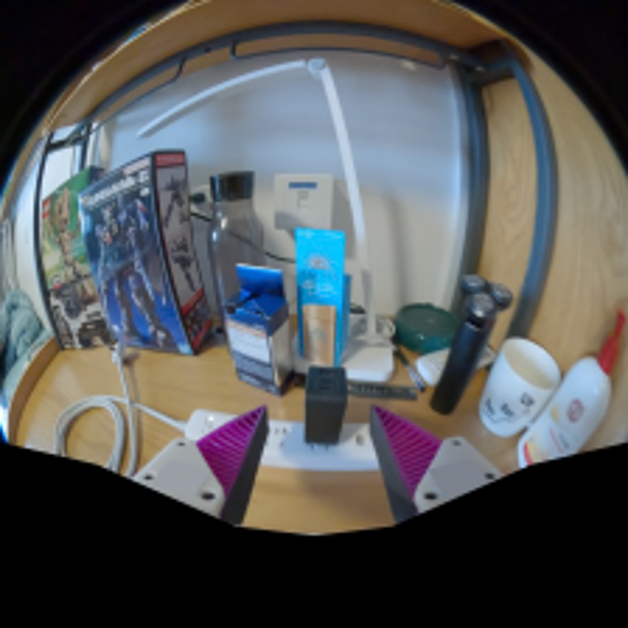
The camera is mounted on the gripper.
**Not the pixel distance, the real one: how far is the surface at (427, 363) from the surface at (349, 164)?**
26.2 cm

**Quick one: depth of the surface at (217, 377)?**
31.3 cm

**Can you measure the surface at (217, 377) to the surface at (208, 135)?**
41.6 cm

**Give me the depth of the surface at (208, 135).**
32.6 cm

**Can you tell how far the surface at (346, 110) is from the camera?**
30.3 cm

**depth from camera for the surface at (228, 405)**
27.2 cm

